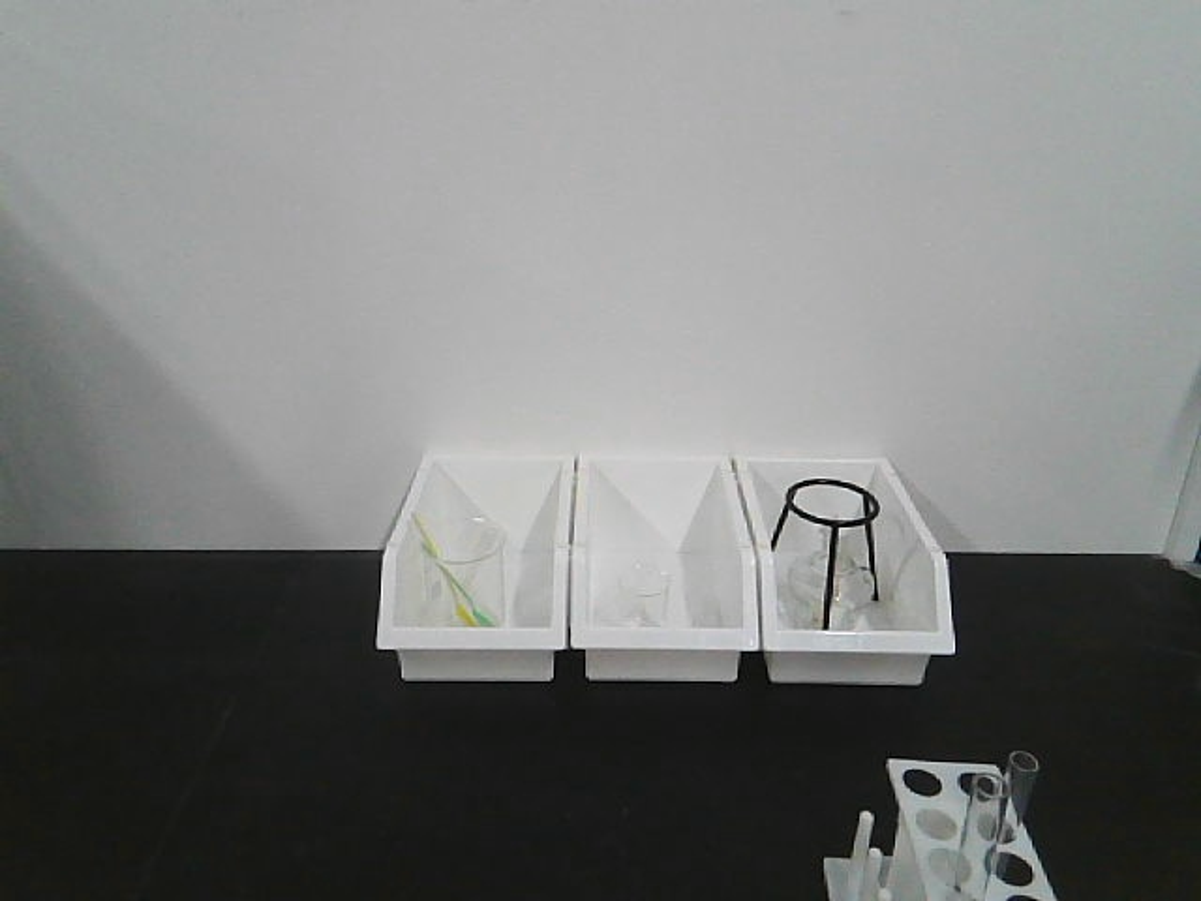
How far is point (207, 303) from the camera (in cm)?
88.3
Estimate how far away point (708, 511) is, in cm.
94.4
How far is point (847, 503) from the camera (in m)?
0.939
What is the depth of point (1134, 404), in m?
0.909
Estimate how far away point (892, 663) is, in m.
0.781
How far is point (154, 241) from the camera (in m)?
0.855
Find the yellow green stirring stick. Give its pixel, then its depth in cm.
(466, 610), 87.2 cm
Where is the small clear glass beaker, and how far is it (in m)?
(646, 565), 0.956 m
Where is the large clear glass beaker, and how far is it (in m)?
(460, 558), 0.957 m
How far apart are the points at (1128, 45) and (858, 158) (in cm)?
23.1
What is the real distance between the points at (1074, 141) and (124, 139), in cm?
83.8
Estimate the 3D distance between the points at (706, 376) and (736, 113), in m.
0.242
